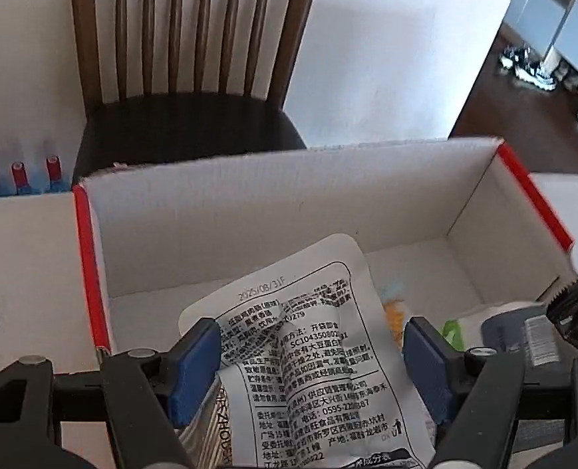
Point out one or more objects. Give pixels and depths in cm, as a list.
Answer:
- white printed sachet (318, 337): 15.3 cm
- red-and-white box (457, 190): 35.5 cm

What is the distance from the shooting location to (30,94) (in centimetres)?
92.8

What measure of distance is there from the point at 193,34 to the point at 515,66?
195.7cm

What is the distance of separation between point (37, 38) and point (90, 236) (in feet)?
2.726

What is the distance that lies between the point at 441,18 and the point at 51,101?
0.910m

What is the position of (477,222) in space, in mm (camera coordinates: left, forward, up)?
(-144, 364, 8)

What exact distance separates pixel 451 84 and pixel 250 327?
1.253m

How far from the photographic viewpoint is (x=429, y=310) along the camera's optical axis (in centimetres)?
35.8

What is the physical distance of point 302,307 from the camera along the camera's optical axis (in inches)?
6.33

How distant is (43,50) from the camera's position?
860 millimetres

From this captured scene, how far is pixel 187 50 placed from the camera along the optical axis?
0.939 m

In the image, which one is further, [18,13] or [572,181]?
[18,13]

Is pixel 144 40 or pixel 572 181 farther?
pixel 144 40

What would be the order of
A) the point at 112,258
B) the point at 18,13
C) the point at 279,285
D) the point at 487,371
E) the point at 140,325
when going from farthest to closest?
1. the point at 18,13
2. the point at 140,325
3. the point at 112,258
4. the point at 279,285
5. the point at 487,371

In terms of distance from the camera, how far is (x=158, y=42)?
0.910 meters

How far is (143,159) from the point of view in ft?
2.796

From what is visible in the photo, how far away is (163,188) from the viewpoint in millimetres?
259

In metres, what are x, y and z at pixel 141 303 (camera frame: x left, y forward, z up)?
(0.098, 0.319, -0.046)
